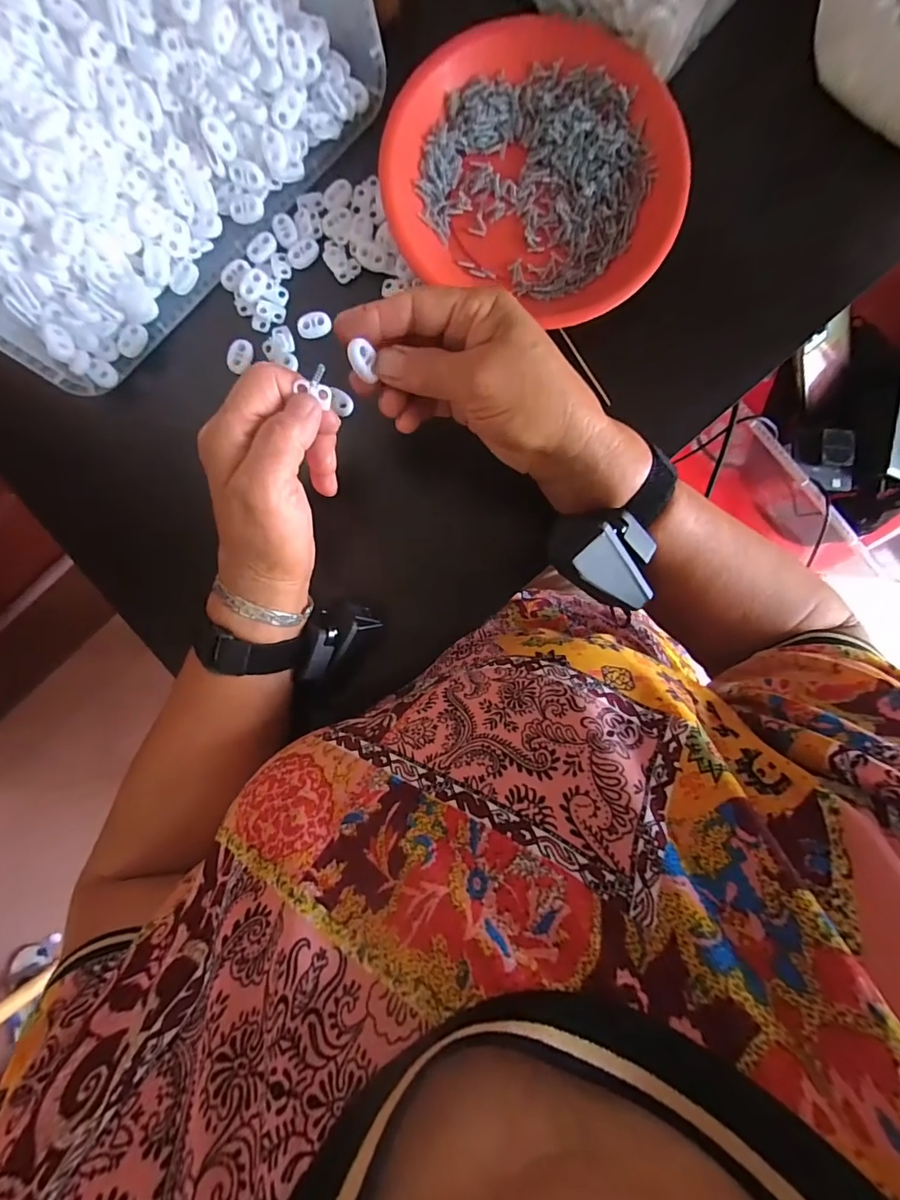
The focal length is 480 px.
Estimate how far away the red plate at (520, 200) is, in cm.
31.5
